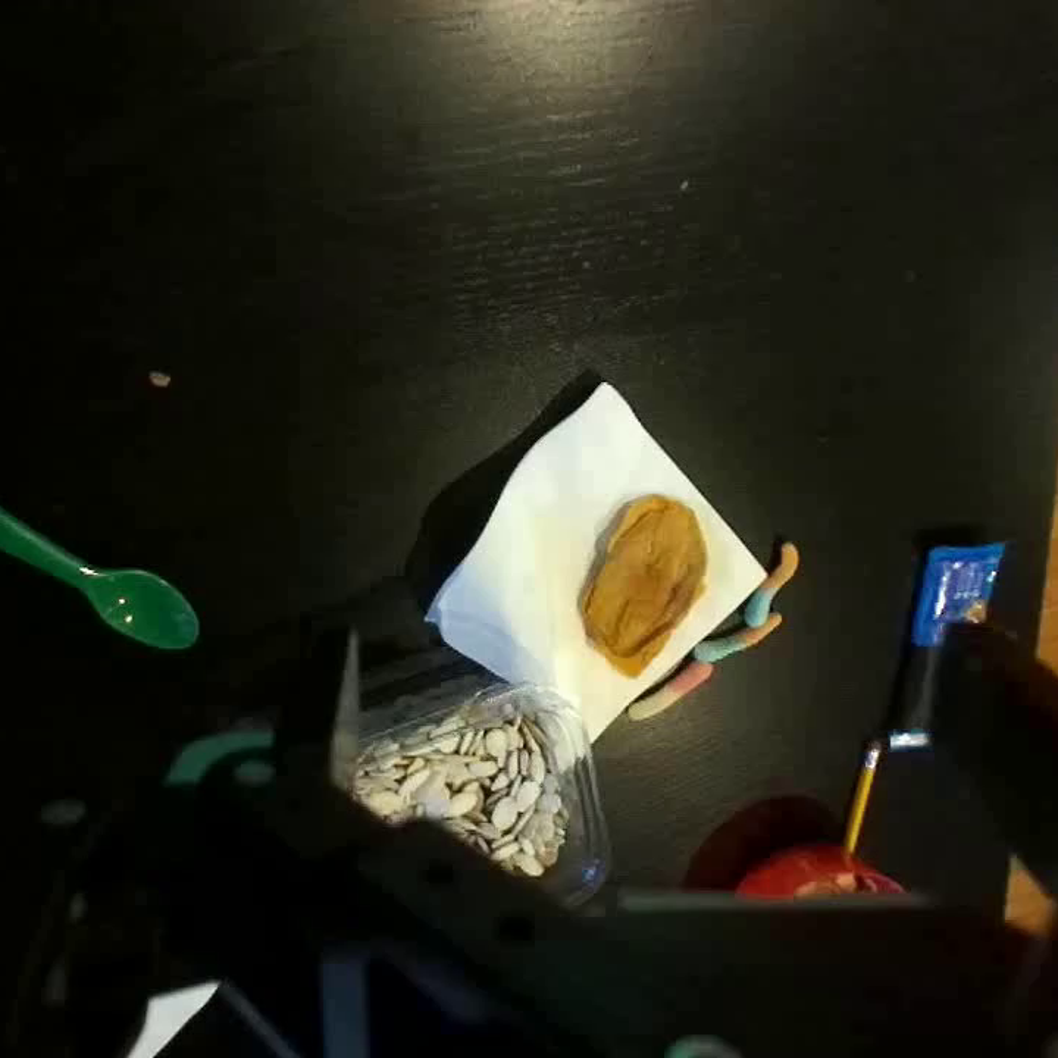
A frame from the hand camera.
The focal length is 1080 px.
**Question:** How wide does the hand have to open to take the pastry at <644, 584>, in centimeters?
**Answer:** 6.2 cm

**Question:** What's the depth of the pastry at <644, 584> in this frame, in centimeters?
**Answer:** 57.4 cm

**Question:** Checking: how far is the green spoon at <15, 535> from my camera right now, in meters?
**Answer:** 0.487 m

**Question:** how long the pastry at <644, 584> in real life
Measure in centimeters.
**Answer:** 8.9 cm

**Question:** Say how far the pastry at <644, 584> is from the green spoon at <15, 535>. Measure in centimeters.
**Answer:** 31.3 cm

